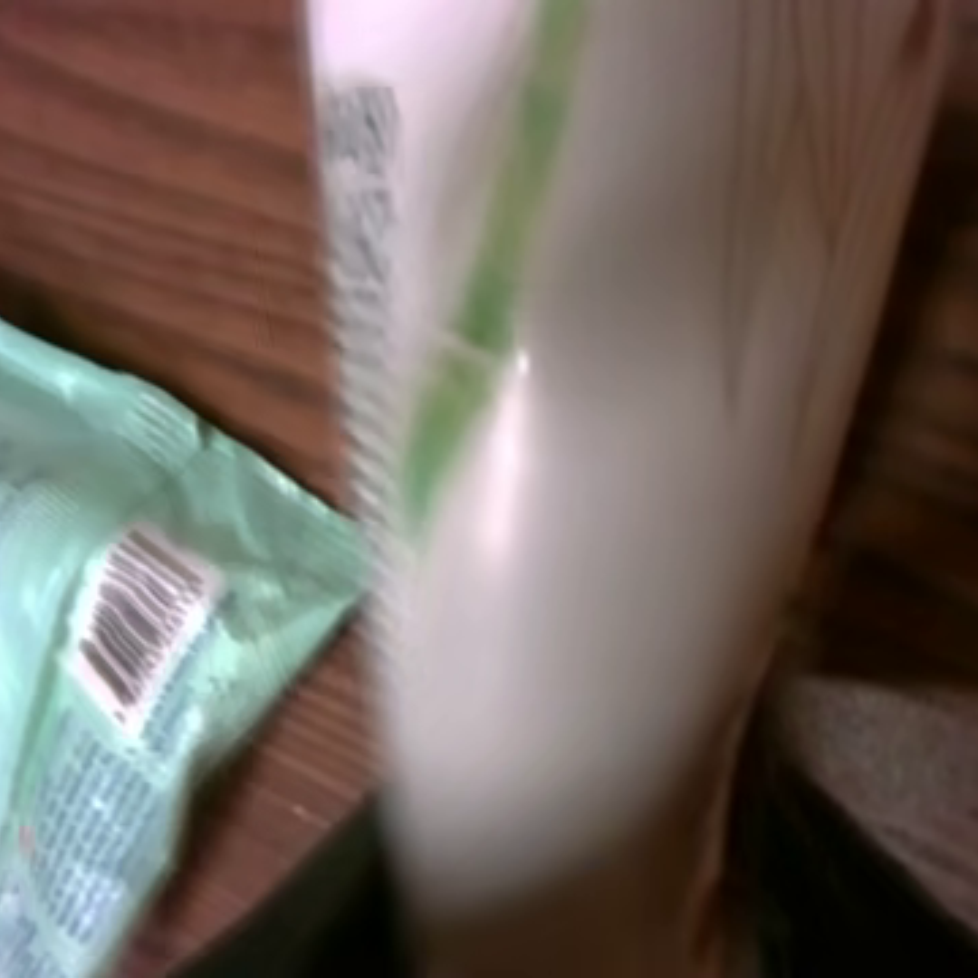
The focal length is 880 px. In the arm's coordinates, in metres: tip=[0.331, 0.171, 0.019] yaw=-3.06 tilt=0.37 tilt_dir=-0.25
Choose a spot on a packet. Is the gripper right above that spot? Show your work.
Packet: at (85, 585)
Going straight down, the gripper lands at: (590, 808)
Error right in the picture ≈ -0.079 m
Error up in the picture ≈ 0.011 m
Picture right, in the arm's axes = (cos(yaw), sin(yaw)) = (cos(-3.06), sin(-3.06)) = (-0.997, -0.082)
Picture up, in the arm's axes = (-sin(yaw), cos(yaw)) = (0.082, -0.997)
Move = error right × picture right + error up × picture up = -0.079 × (-0.997, -0.082) + 0.011 × (0.082, -0.997) = (0.080, -0.004) m
New position = tip + move = (0.331, 0.171) + (0.080, -0.004) = (0.411, 0.167) m
Length of the move = √(0.080² + (-0.004)²) = 0.080 m
Lined up (within 0.02 m)? 0.080 ≥ 0.02, so no
